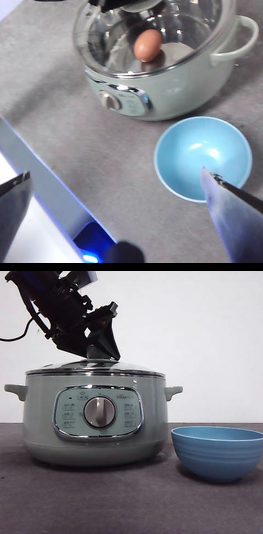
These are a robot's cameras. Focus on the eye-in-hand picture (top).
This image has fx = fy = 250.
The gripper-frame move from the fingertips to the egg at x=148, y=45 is 4.8 centimetres to the right, 5.7 centimetres up and 31.3 centimetres forward.
